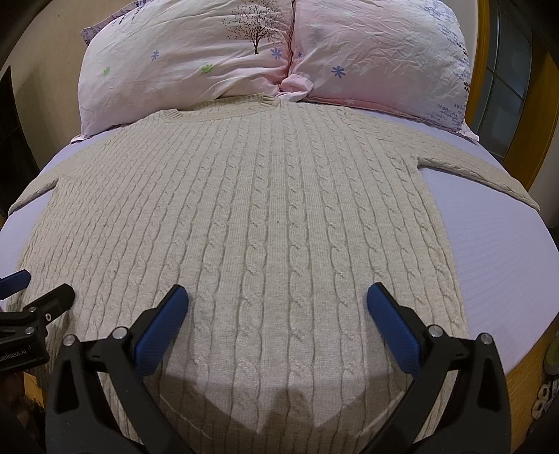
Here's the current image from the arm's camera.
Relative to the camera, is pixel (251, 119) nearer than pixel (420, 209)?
No.

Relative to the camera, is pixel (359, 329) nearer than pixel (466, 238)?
Yes.

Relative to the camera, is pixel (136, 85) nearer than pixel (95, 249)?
No.

